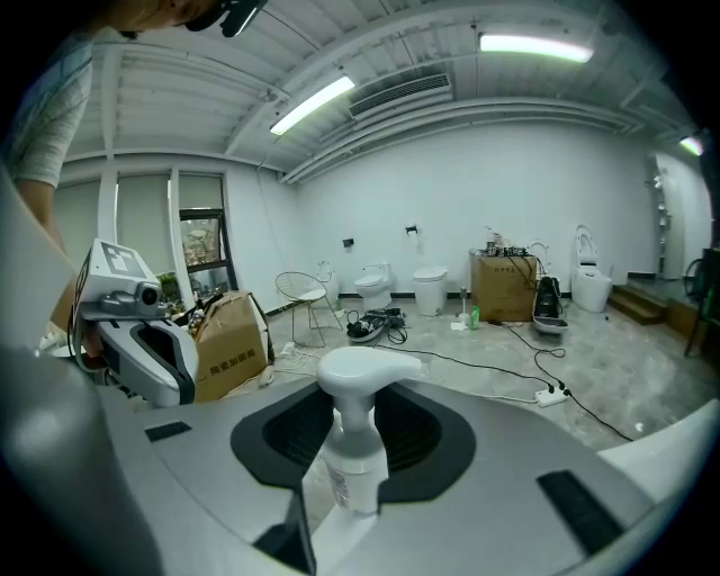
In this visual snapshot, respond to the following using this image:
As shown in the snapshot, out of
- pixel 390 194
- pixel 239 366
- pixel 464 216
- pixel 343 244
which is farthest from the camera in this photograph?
pixel 343 244

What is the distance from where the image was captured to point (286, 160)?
2520 millimetres

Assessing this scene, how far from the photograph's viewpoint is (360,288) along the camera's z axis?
2.174 m

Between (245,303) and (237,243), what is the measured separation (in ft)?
5.665

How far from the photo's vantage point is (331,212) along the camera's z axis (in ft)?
9.487

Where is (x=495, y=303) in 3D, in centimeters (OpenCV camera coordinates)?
(135.0, 12.2, 139.5)

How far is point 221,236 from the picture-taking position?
223.3 centimetres

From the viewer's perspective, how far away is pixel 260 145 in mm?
1940

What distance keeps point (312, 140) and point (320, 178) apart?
0.724 m

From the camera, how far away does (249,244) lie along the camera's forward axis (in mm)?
2408

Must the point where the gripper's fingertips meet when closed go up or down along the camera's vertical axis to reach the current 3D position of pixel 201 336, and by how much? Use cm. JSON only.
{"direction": "down", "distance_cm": 23.7}

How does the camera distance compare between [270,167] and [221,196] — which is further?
[270,167]

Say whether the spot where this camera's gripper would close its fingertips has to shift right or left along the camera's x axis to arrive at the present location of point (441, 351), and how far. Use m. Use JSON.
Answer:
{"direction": "right", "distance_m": 0.657}

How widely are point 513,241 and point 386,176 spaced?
1.996m

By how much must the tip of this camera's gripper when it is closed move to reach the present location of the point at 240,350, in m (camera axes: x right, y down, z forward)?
(-0.831, 0.373, 0.929)

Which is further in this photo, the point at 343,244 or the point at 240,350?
the point at 343,244

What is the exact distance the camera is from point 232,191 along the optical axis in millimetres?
2071

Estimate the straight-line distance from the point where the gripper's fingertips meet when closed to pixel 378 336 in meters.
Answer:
1.502

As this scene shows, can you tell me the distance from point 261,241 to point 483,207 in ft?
10.976

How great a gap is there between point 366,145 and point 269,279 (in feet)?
8.946

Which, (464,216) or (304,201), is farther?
(304,201)

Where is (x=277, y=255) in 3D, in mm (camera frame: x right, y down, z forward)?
(-1444, -627, 2856)

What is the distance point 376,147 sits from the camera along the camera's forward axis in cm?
214.5

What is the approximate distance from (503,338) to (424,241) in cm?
160.3

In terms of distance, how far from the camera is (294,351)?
148.7 centimetres

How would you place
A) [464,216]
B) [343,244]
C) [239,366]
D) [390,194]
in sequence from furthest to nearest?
1. [343,244]
2. [390,194]
3. [464,216]
4. [239,366]

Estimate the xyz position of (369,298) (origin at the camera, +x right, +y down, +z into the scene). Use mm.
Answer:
(158, 107, 2252)
